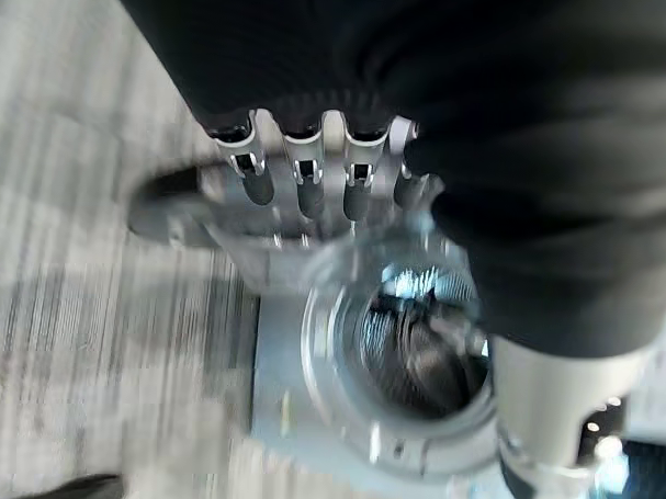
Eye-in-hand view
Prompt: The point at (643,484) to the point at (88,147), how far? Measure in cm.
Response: 91.9 cm

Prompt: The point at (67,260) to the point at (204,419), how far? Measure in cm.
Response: 41.4 cm

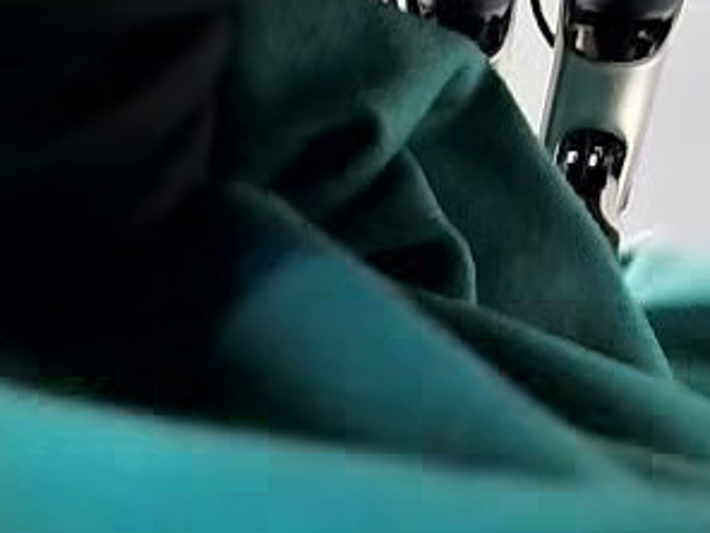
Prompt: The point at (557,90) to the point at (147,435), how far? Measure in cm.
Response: 11.2 cm

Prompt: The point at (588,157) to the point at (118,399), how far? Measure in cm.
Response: 11.2 cm

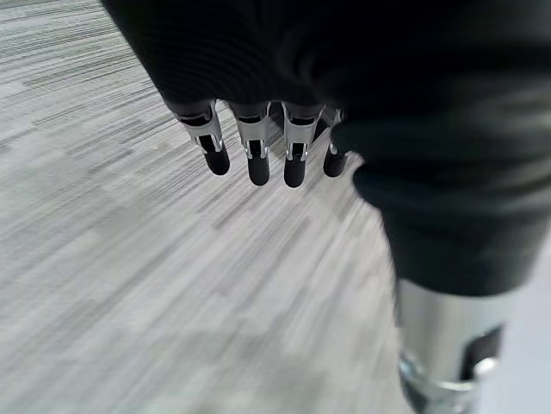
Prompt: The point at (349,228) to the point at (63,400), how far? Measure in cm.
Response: 89.6 cm

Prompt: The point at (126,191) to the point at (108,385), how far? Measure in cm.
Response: 40.0 cm

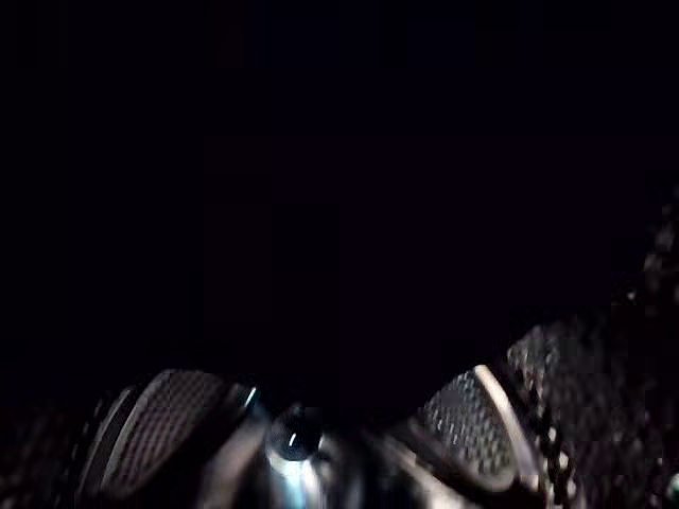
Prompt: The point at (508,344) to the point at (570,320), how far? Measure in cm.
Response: 1.2 cm

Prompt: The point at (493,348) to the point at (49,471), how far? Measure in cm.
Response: 11.7 cm

